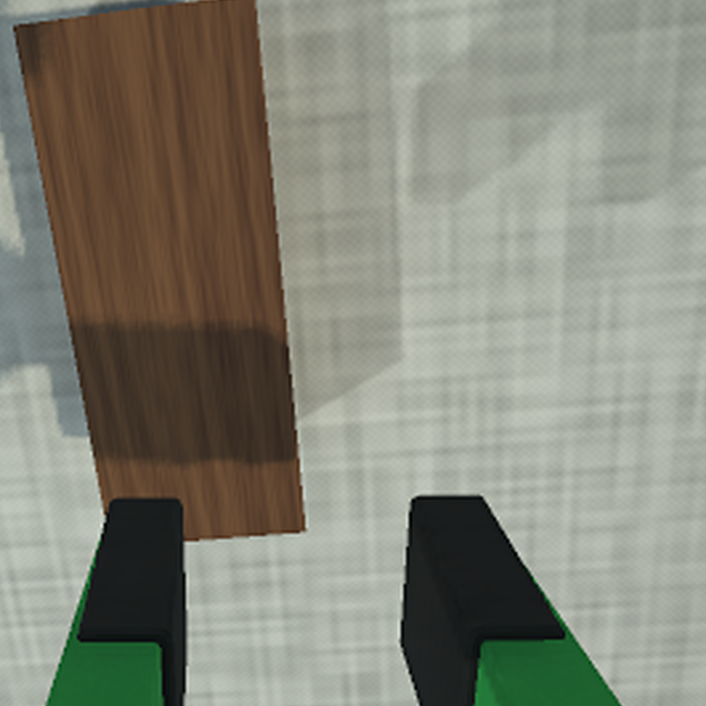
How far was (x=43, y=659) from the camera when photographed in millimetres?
226

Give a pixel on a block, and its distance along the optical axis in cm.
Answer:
[171,256], 13.4 cm

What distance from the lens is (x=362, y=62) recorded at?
17.1cm

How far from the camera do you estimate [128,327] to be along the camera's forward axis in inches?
5.46

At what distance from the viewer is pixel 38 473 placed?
20.0cm

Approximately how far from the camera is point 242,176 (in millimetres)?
131

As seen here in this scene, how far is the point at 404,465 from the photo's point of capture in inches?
8.54

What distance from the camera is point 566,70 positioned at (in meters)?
0.180
